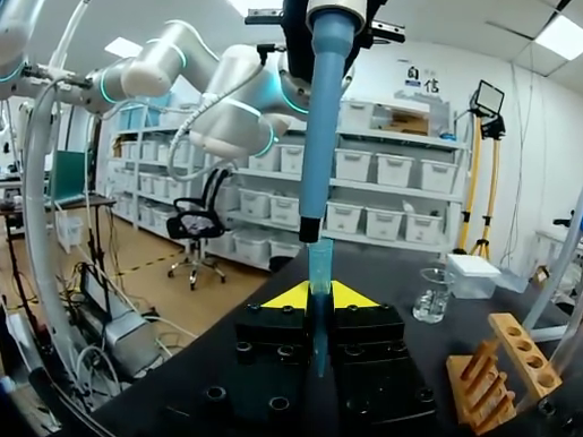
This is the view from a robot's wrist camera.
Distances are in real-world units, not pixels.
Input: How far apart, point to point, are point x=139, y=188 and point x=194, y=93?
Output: 59.1 in
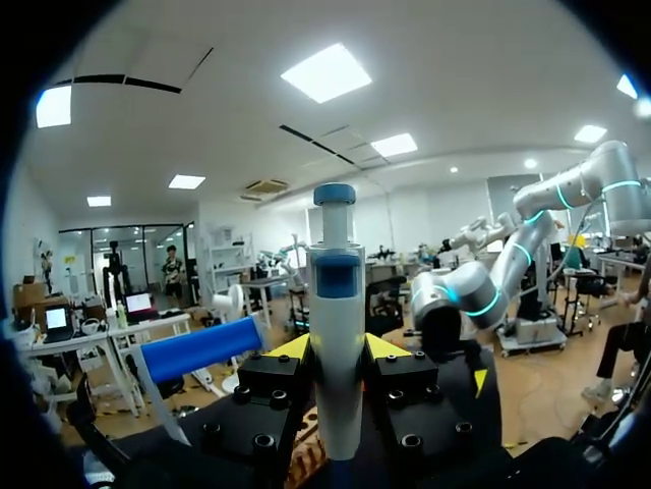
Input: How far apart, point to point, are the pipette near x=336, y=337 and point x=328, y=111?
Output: 98.2 in
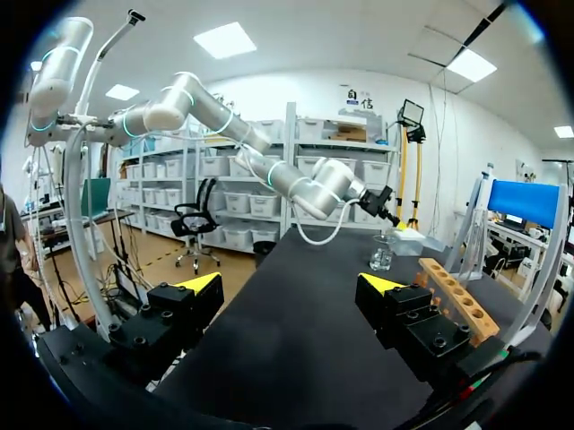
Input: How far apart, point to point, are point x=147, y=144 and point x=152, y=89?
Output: 45.4 in
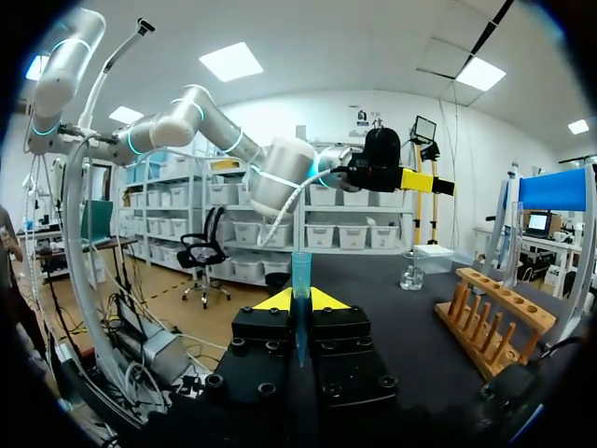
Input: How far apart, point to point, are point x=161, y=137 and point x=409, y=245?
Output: 90.0 in
